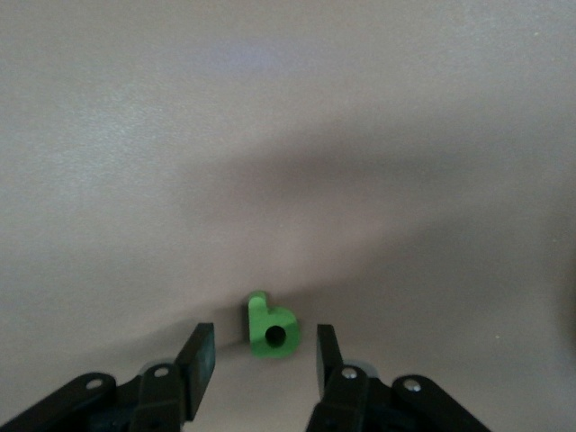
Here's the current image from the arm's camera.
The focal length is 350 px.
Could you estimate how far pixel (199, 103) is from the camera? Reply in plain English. That's 157 mm.
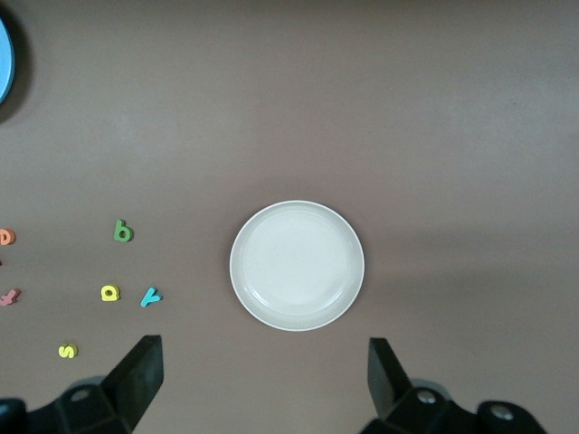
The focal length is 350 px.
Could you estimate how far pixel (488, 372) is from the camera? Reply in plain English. That's 555 mm.
